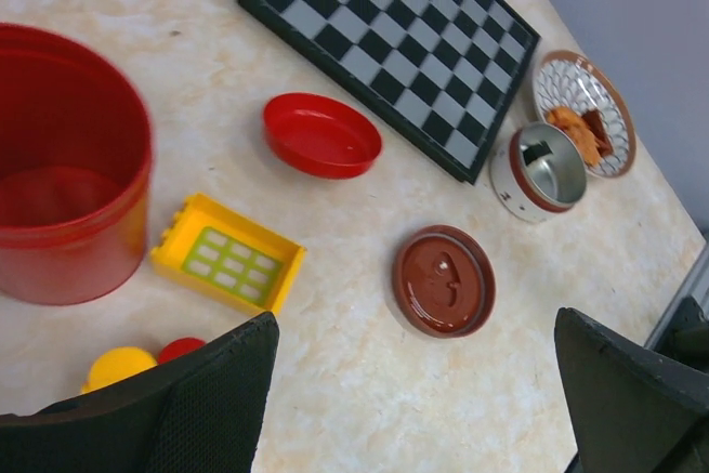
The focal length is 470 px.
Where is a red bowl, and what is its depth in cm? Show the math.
Location: (324, 138)
Opposite edges: (263, 114), (375, 157)
Span in pixels = sqrt((375 - 263)**2 + (157 - 114)**2) = 120 px
Physical span ~ 10.8 cm
Distance = focal length * physical span / span in pixels = 470 * 10.8 / 120 = 42.3 cm
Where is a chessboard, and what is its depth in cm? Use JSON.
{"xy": [429, 58], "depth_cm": 55.2}
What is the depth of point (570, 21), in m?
0.829
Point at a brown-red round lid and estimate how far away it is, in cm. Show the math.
Location: (441, 270)
Opposite edges: (443, 226), (443, 337)
Span in pixels = 337 - 226 = 111 px
Physical span ~ 11.6 cm
Distance = focal length * physical span / span in pixels = 470 * 11.6 / 111 = 49.1 cm
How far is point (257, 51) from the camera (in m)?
0.461
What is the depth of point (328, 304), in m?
0.422
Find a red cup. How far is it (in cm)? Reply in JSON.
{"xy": [52, 154], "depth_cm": 32.4}
